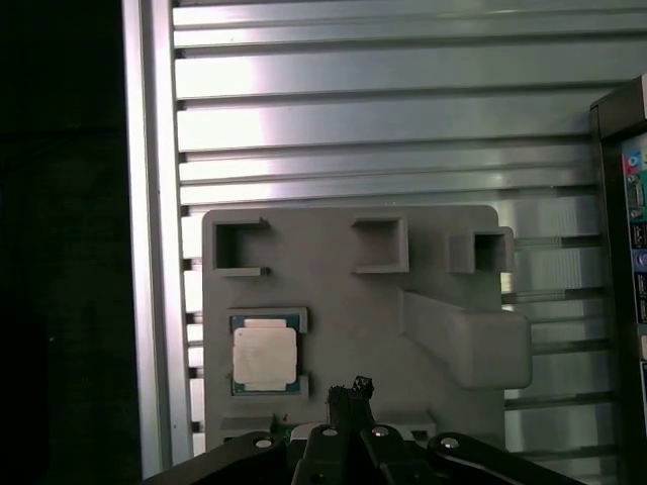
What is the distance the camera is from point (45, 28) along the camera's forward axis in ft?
3.65

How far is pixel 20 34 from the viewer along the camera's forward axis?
3.648 ft

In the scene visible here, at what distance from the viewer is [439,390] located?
291mm

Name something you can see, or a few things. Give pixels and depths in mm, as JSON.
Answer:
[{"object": "cpu", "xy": [265, 354], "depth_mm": 273}, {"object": "tray", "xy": [344, 293], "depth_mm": 291}]

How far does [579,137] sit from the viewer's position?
306 millimetres

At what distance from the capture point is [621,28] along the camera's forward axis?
12.09 inches

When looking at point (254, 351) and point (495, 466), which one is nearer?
point (495, 466)

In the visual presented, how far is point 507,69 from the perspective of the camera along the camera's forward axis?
30.4 centimetres

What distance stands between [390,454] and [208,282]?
0.21 meters

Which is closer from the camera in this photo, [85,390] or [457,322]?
[457,322]

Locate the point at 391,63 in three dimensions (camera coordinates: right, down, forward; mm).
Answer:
(53, -140, 303)

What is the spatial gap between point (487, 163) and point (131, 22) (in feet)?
0.95

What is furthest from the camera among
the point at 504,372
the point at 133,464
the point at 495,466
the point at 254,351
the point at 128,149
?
the point at 133,464

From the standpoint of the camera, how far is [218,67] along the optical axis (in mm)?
300

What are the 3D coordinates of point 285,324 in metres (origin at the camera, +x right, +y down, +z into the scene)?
(-0.025, 0.053, 0.276)

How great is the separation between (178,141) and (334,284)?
0.515 feet

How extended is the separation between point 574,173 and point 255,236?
0.25 meters

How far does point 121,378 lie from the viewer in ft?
3.61
